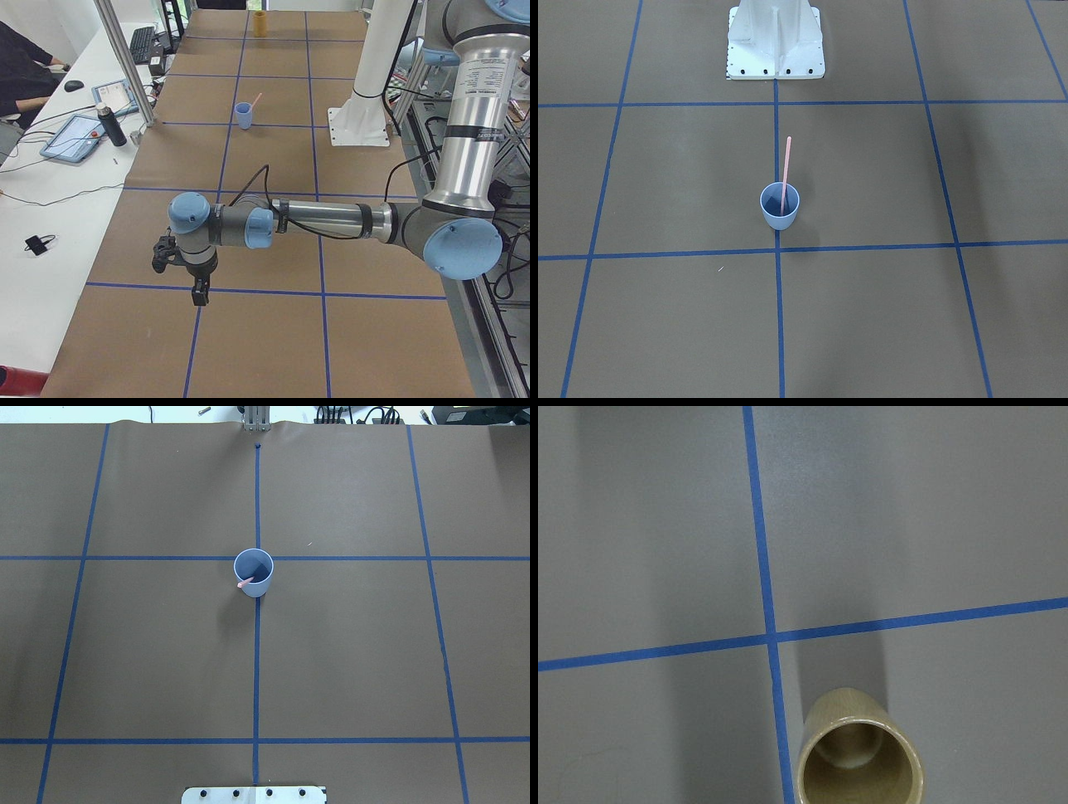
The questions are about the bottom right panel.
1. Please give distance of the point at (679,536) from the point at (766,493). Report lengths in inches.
3.9 in.
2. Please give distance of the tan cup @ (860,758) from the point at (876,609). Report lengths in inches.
5.6 in.
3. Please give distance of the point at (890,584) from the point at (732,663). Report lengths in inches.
6.9 in.
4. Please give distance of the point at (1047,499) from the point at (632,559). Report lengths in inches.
16.4 in.
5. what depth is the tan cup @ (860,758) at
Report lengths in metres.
0.358 m.
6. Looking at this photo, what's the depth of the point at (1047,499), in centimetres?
37.3 cm.
